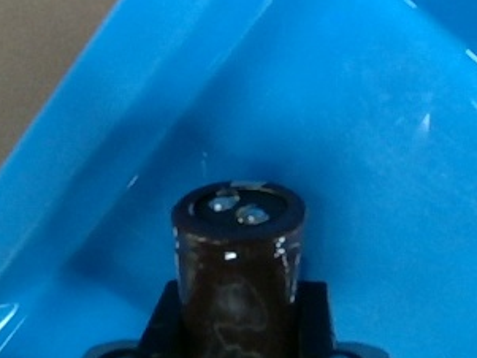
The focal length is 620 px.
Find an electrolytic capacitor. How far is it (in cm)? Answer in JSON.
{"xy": [235, 322], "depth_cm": 13.0}
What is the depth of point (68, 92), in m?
0.117
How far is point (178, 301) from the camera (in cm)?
14.7
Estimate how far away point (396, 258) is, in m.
0.159
